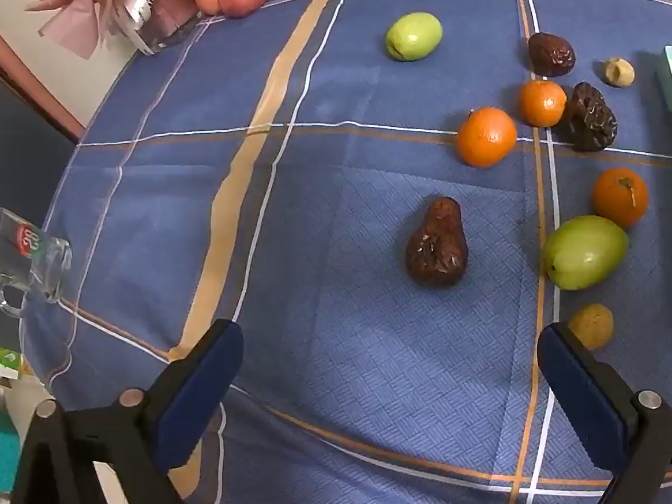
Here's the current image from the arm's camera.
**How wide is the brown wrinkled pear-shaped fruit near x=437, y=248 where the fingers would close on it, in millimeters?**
Roughly 31 millimeters

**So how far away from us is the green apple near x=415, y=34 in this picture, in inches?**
Roughly 10.0 inches

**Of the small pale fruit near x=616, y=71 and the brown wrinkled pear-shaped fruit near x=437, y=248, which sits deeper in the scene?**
The small pale fruit

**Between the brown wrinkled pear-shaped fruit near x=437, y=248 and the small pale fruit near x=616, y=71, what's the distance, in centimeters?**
Roughly 20.0 centimeters

